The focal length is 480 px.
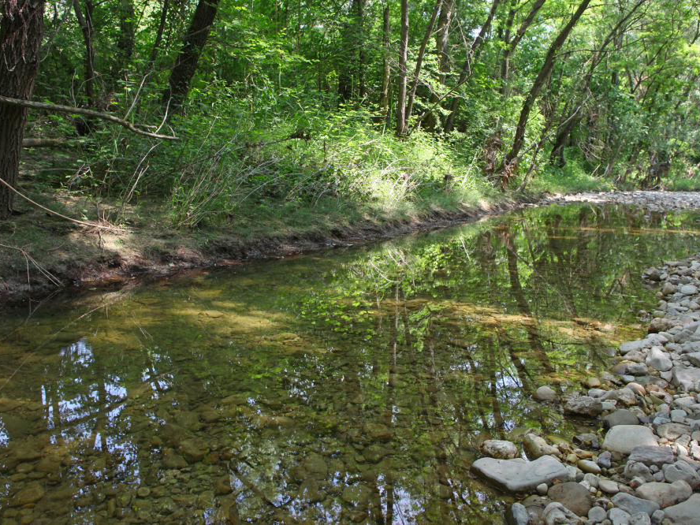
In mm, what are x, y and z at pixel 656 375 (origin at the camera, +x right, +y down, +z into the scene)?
(2017, 745, 3132)

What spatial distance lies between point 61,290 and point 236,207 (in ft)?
9.49

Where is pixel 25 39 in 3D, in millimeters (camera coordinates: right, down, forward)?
(-3362, -2316, 4956)

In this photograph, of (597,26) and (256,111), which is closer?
(256,111)

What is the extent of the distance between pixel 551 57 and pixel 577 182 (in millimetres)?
9817

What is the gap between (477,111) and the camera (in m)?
15.5

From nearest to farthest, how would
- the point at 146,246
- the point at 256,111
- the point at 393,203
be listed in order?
the point at 146,246
the point at 256,111
the point at 393,203

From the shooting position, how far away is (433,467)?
2.30 m

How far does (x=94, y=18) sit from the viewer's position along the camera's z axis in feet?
26.8

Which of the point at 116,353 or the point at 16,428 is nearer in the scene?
the point at 16,428

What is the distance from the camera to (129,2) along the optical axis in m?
7.58

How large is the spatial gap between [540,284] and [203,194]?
180 inches

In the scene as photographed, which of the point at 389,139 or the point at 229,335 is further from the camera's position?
the point at 389,139

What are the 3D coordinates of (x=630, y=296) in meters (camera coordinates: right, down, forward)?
(3.02, 0.37, 5.13)

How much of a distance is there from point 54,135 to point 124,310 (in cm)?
404

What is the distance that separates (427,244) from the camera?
335 inches

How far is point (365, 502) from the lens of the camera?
81.8 inches

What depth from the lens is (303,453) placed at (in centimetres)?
239

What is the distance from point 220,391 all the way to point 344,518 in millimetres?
1291

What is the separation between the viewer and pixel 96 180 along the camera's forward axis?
6291 mm

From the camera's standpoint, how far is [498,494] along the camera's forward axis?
6.98 feet

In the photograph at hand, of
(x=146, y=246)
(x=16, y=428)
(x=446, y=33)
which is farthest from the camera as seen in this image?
(x=446, y=33)

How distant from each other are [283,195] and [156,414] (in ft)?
19.5
